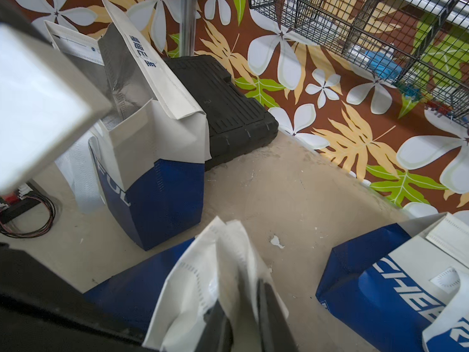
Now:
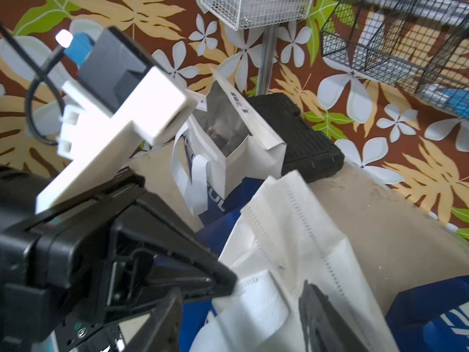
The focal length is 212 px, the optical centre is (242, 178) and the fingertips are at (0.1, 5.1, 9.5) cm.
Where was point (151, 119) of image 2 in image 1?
out of view
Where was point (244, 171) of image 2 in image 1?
[155, 151]
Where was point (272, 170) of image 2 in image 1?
[194, 149]
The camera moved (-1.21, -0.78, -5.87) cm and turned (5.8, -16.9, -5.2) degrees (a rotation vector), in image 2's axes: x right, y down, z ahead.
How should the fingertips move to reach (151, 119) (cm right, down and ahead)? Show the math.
Same point in image 1: out of view, so can't triangulate
Depth by eye ~ 10.2 cm
Right of the camera ~ -4.4 cm
Down from the camera ~ -2.6 cm
From the fingertips = (right, down, depth) - fingertips = (-4.4, -2.6, 10.2) - (0.1, 5.1, 9.5) = (-4.5, -7.7, 0.7) cm
Would closing now pinch that exact spot? no
